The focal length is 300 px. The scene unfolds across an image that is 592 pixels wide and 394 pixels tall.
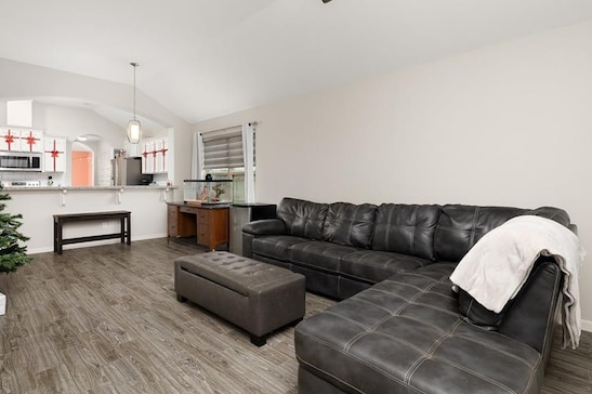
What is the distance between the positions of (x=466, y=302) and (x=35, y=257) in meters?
5.55

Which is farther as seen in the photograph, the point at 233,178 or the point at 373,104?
the point at 233,178

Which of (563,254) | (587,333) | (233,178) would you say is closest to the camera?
(563,254)

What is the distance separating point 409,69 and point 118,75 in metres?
4.64

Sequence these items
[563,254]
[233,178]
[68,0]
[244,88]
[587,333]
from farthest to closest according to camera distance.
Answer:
[233,178]
[244,88]
[68,0]
[587,333]
[563,254]

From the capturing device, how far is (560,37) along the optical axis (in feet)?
7.91

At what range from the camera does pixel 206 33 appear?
11.8ft

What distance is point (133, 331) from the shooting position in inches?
88.8

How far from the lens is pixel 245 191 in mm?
5201

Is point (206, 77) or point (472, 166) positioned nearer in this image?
point (472, 166)

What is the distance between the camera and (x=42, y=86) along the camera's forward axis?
4492mm

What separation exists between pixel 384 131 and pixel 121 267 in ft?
12.4

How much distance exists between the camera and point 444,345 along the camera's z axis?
1.23 metres

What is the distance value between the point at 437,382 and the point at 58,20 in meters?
4.72

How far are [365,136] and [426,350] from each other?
2.84 metres

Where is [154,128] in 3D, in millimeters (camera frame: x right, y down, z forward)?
(-3863, -1879, 7982)

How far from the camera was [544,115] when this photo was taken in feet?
8.19

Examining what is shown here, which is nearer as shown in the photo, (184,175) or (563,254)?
(563,254)

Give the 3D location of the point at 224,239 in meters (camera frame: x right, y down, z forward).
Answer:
(-1.18, 0.70, 4.86)

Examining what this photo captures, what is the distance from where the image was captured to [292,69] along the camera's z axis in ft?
12.8

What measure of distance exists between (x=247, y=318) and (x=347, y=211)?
1.74 meters

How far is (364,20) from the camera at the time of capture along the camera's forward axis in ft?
9.43

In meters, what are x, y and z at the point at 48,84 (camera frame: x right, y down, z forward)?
(-3.86, -1.75, 4.55)
